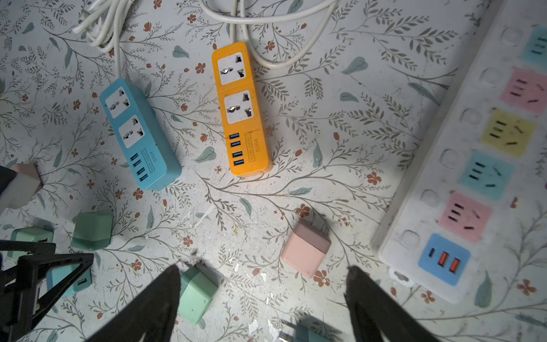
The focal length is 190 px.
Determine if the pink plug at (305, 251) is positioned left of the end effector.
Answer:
no
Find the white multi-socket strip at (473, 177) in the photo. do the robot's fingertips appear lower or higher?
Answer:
lower
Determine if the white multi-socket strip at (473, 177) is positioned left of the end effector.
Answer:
no
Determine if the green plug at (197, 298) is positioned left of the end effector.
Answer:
yes
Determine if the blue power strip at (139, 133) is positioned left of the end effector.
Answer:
yes
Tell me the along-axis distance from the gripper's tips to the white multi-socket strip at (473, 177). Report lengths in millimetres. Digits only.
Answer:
94
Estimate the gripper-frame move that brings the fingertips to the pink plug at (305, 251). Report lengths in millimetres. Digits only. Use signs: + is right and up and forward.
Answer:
[47, -84, 85]
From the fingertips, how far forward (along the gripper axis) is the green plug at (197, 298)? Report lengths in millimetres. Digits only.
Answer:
76
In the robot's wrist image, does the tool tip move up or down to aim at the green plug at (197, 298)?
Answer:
down
